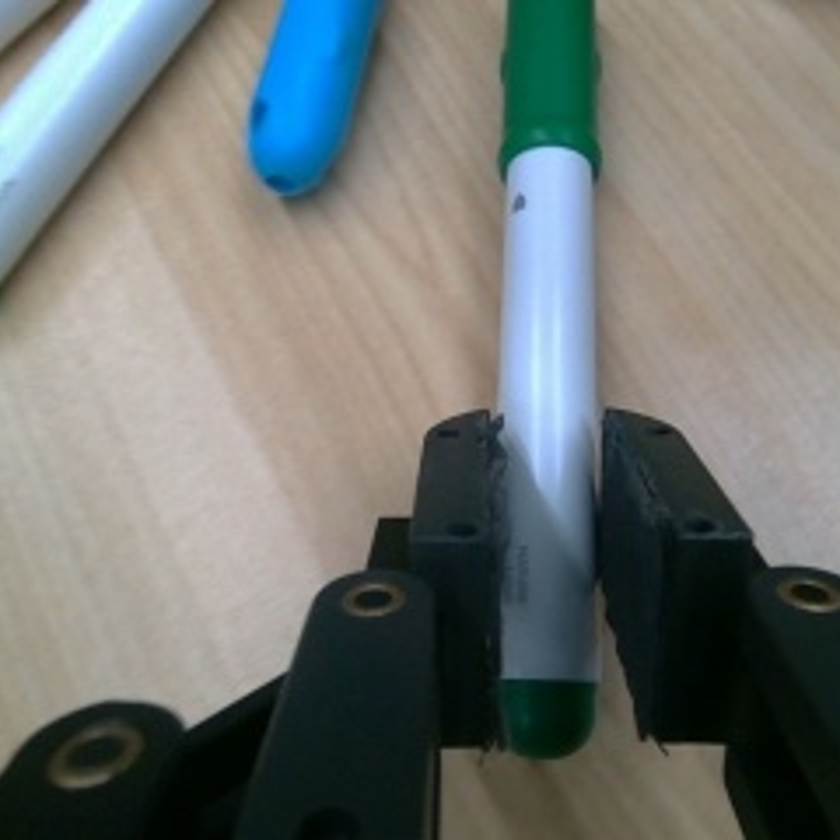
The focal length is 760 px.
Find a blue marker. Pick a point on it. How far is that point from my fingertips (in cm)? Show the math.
Where the fingertips would meet: at (545, 479), depth ~ 11.2 cm
Blue marker: at (316, 96), depth ~ 12.6 cm
Forward = object depth - fingertip depth = 12.6 - 11.2 = 1.4 cm
Right of the fingertips ~ -3.7 cm
Down from the fingertips ~ -6.2 cm
Distance = sqrt(forward**2 + right**2 + down**2) = sqrt(1.4**2 + (-3.7)**2 + (-6.2)**2) = 7.4 cm
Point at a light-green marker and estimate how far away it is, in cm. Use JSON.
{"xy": [8, 173], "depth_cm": 12.1}
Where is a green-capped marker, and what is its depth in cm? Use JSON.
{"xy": [547, 351], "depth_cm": 9.8}
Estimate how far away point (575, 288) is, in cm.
10.2
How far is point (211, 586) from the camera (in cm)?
11.4
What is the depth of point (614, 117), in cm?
14.2
